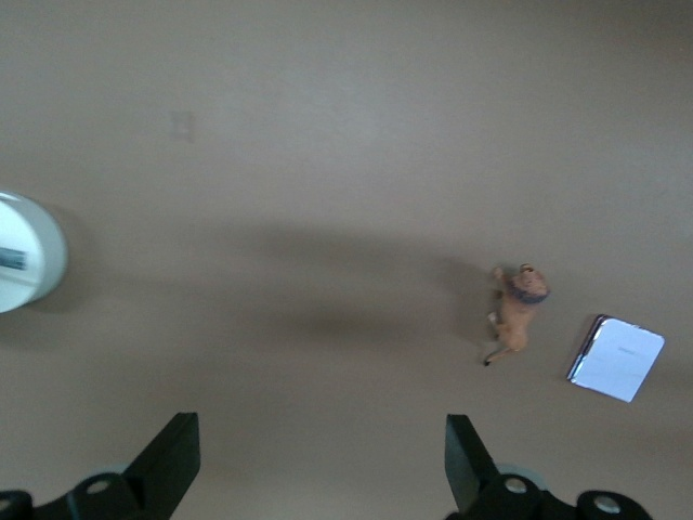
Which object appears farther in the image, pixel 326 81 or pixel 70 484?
pixel 70 484

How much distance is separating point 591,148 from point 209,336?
17.62 inches

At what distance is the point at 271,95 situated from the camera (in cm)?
40.5

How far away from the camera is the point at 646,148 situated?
42.8 cm

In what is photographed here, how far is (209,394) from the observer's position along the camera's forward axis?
472mm

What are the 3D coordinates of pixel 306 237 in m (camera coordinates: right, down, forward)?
(-0.045, -0.028, 0.437)

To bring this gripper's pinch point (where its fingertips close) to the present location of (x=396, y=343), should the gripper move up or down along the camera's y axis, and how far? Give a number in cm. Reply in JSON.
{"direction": "down", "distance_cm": 2.6}

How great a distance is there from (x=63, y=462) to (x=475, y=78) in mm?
619

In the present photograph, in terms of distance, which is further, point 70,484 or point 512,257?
point 70,484

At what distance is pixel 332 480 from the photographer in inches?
19.73

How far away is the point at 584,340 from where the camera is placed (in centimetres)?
47.3

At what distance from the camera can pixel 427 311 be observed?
18.08 inches

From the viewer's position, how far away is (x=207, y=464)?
491 mm

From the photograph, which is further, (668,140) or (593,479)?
(593,479)

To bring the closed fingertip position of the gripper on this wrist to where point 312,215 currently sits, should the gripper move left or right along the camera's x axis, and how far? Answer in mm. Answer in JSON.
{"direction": "left", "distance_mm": 28}

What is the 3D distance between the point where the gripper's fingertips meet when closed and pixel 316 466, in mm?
377

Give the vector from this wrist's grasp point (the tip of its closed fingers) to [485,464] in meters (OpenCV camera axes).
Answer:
(0.048, -0.007, -0.048)

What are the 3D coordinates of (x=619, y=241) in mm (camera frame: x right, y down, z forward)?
(291, -26, 449)

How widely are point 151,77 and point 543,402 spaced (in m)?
0.545

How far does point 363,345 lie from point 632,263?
0.308m

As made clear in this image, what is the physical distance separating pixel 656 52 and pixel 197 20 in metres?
0.443

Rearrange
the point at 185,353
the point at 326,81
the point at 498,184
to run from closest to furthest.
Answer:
1. the point at 326,81
2. the point at 498,184
3. the point at 185,353

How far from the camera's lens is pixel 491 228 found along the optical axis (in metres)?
0.441

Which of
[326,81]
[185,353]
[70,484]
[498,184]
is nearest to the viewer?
[326,81]

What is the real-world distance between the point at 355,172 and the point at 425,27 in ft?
0.494

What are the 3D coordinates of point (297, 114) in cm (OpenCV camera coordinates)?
(-5.2, -14.7, 41.0)

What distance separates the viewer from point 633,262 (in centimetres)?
45.5
